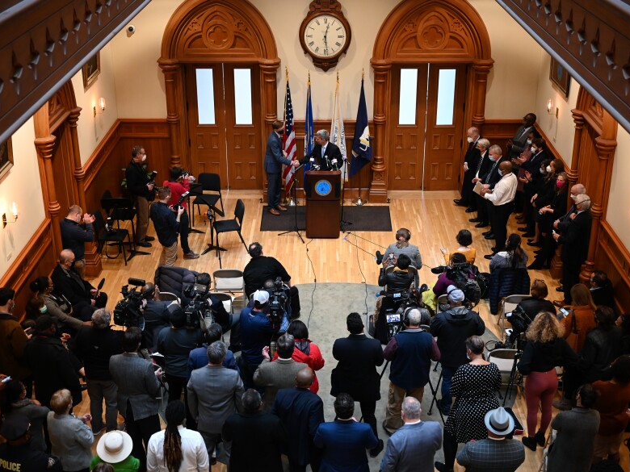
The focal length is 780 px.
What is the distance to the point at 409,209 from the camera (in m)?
13.8

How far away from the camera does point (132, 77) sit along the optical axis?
538 inches

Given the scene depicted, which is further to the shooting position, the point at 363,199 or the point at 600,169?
the point at 363,199

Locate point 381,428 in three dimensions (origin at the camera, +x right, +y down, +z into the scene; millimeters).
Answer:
(678, 1964, 7889)

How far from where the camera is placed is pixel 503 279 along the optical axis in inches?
385

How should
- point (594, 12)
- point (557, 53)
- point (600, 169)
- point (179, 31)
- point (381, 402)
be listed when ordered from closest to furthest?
point (594, 12) → point (557, 53) → point (381, 402) → point (600, 169) → point (179, 31)

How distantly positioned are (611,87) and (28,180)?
6.90 meters

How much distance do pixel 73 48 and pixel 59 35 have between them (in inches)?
14.0

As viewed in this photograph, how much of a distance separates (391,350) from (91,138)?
6883 millimetres

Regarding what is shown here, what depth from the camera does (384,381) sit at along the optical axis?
8733mm

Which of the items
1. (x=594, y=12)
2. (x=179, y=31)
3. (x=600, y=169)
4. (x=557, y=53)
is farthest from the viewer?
(x=179, y=31)

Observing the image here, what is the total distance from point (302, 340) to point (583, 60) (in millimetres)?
3317

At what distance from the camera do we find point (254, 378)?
674cm

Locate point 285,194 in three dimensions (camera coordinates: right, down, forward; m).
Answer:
(-0.54, -0.75, 14.12)

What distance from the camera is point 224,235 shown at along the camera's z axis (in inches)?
505

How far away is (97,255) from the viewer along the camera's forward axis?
11444mm

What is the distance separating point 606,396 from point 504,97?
8063 millimetres

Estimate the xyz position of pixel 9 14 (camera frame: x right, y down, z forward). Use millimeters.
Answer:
(-1891, -1369, 4801)

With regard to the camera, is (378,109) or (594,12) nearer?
(594,12)

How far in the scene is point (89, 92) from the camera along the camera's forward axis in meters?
12.0

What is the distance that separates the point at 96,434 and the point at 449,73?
905 cm

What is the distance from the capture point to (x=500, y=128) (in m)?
13.9

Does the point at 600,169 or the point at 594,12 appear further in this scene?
the point at 600,169
